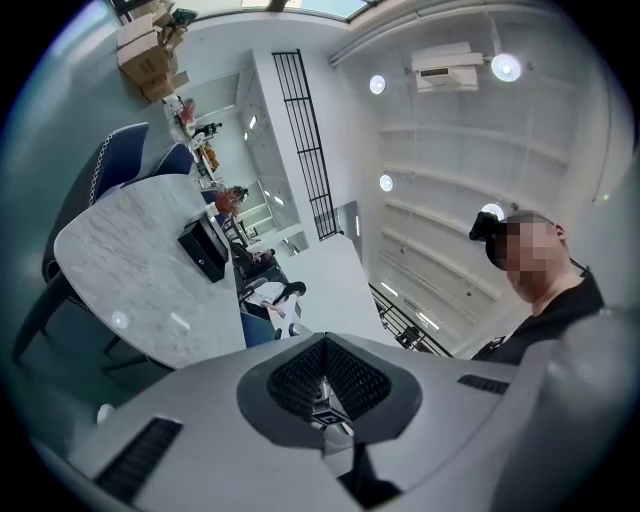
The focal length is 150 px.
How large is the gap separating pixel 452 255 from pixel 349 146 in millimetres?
4961

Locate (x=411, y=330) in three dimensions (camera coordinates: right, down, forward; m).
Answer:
(3.038, 2.474, 4.419)

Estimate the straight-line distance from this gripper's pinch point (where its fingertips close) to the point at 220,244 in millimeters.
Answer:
769

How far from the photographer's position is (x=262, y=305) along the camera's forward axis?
1671 mm

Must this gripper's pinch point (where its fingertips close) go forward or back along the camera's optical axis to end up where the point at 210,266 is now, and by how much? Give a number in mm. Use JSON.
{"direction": "forward", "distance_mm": 402}

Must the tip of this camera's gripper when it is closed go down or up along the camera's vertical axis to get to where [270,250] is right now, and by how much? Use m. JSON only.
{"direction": "up", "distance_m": 0.245}

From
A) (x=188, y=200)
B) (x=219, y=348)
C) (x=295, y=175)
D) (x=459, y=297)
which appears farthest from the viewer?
(x=459, y=297)

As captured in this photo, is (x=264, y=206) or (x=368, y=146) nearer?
(x=368, y=146)

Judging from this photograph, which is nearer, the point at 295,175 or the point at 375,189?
the point at 295,175

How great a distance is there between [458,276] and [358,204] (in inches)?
177.88

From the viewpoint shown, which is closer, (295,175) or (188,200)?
(188,200)

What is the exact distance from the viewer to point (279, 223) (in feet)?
19.92

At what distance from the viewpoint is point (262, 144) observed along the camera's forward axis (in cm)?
383.6

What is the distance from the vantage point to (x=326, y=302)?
3.43 metres

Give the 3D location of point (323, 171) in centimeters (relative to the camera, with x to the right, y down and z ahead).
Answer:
(4.5, -260.1, 418.5)

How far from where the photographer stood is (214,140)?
3858 mm

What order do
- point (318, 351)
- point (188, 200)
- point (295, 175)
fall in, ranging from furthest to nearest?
1. point (295, 175)
2. point (188, 200)
3. point (318, 351)

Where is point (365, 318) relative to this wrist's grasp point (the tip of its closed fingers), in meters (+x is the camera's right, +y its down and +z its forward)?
(0.968, 1.313, 3.087)

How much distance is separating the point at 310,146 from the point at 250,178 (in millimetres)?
2911

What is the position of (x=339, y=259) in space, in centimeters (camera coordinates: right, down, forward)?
(50.8, 4.9, 436.1)

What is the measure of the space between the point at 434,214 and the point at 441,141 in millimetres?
2223

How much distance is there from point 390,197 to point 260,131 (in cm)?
502.3

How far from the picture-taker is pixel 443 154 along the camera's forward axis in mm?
2962

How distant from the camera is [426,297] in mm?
5935

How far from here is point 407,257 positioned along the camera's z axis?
6036 millimetres

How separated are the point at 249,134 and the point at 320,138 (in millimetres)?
2707

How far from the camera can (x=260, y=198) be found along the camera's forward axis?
5837 millimetres
